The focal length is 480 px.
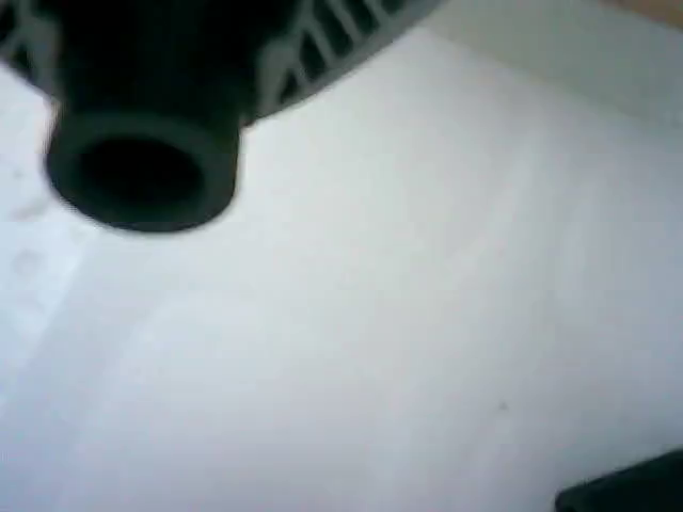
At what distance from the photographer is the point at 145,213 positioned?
69 millimetres

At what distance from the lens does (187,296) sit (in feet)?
0.73

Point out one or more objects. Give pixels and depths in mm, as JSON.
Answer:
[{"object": "black cylindrical sleeve", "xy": [139, 171], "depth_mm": 69}]

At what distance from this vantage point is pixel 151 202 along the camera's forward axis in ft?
0.23

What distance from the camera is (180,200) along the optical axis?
6.9cm

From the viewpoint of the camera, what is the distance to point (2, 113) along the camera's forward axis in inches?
7.90

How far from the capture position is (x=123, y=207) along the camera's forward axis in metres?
0.07

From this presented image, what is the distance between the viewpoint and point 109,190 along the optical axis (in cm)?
6.8
